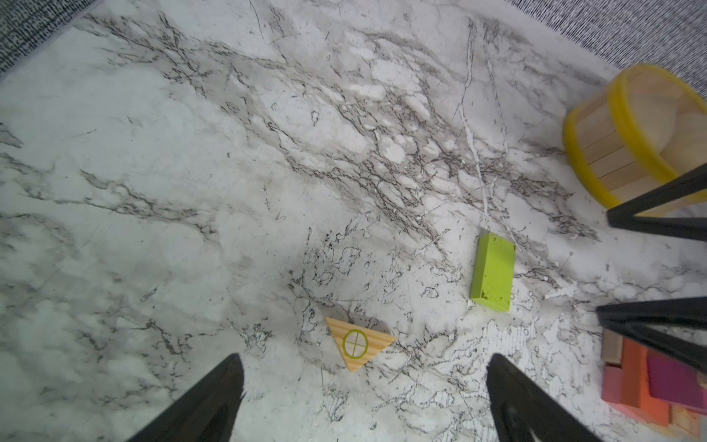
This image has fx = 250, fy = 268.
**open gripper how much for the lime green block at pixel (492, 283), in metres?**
0.03m

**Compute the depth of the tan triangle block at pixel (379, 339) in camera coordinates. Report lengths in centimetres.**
18cm

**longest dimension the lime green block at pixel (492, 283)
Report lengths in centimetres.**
6cm

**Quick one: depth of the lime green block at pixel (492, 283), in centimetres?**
22cm

